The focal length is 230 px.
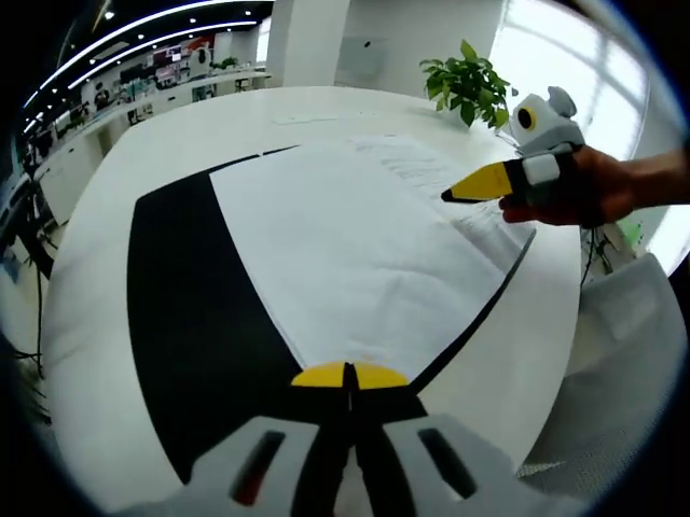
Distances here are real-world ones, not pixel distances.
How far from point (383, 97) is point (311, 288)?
1030mm

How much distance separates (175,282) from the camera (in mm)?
137

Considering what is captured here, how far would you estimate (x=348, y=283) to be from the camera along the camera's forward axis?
0.158 metres

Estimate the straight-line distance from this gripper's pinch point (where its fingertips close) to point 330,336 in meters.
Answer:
0.024

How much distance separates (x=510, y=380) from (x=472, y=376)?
0.133 feet

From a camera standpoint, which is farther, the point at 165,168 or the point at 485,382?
the point at 165,168

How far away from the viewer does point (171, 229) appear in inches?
6.65

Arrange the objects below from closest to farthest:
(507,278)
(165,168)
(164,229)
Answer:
(164,229), (507,278), (165,168)

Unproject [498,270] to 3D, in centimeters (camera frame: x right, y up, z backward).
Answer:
(14.4, -1.2, -18.3)

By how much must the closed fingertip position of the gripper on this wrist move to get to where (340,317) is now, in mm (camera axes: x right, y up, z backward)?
(-8, 21, -26)

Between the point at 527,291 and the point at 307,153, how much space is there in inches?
12.57

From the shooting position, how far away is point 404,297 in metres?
0.155

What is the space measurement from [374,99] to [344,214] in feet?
2.631

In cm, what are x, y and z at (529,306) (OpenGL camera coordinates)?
(18.7, -4.9, -17.4)

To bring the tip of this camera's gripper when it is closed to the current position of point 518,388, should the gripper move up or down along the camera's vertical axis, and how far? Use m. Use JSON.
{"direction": "down", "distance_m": 0.044}

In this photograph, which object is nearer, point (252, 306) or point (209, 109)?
point (252, 306)

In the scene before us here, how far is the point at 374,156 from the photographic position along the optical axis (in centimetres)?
29.6

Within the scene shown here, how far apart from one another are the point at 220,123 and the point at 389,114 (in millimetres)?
458

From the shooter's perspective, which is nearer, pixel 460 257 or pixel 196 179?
pixel 460 257

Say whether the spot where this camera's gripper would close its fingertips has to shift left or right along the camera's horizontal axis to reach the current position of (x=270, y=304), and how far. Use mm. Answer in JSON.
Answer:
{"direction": "left", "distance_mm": 54}

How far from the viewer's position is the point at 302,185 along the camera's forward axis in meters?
0.229

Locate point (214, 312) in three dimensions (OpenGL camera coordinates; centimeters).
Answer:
(-8.9, -3.6, -13.0)

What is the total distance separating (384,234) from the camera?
0.638ft

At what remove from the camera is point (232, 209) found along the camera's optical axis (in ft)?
0.641

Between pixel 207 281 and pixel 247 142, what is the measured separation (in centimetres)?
26.5

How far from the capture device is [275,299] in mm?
143

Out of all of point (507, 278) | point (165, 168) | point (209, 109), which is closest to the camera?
point (507, 278)
